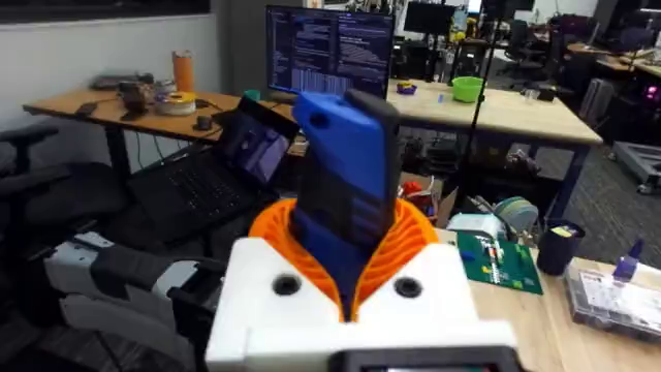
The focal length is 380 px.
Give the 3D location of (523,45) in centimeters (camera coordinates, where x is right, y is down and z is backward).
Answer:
(356.1, -254.4, -712.8)

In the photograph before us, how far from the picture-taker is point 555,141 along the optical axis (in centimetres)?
227.0

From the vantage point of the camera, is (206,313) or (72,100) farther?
(72,100)

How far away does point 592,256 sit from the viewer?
101.85 inches

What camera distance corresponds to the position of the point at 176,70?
206.9cm

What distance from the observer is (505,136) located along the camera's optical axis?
7.688 feet

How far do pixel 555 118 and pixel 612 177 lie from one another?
1992 millimetres

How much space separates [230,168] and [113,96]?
1498 millimetres

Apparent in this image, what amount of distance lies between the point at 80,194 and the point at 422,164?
244.0 centimetres

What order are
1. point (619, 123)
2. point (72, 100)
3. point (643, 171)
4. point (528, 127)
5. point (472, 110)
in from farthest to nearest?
point (619, 123) > point (643, 171) > point (472, 110) > point (528, 127) > point (72, 100)

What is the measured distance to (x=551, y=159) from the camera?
13.003ft

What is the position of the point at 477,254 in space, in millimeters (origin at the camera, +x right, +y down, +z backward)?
(329, 171, -868)

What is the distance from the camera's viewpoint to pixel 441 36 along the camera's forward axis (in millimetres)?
5671

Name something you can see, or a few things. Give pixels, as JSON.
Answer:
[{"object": "blue screwdriver", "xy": [346, 176]}]

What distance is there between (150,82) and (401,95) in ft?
5.689

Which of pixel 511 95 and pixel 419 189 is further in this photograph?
pixel 511 95

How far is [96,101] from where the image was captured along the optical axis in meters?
2.006

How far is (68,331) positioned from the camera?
1.670 m
